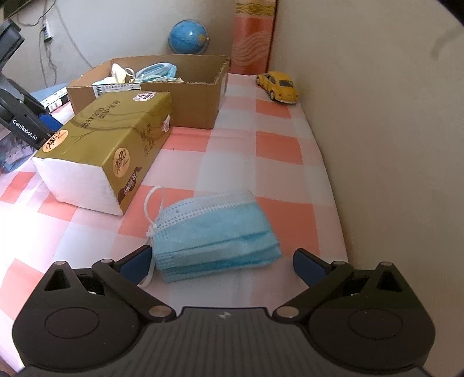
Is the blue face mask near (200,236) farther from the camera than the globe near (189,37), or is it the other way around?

the globe

